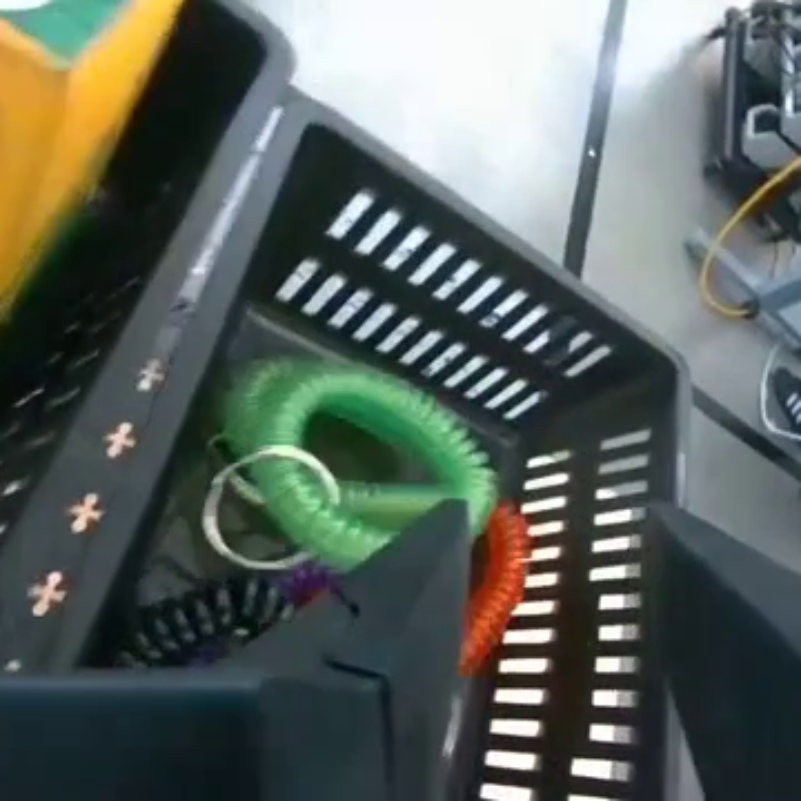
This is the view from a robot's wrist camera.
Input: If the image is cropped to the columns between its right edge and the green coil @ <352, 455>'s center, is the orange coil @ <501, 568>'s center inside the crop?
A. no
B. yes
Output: B
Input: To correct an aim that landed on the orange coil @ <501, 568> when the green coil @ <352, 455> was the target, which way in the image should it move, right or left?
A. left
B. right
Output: A
